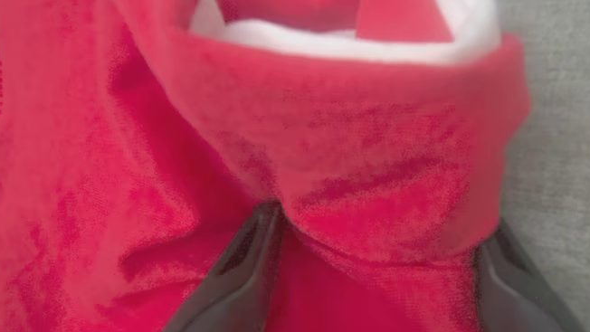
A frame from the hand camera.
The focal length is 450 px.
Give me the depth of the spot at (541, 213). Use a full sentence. The spot at (541, 213) is at a depth of 84 mm.
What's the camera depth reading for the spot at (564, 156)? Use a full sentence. The spot at (564, 156) is at a depth of 84 mm.
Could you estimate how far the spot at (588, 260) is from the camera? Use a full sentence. The z-distance from the camera to the spot at (588, 260) is 77 mm.
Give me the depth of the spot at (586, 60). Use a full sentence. The spot at (586, 60) is at a depth of 86 mm.
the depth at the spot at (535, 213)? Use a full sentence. In camera coordinates, the spot at (535, 213) has a depth of 85 mm.
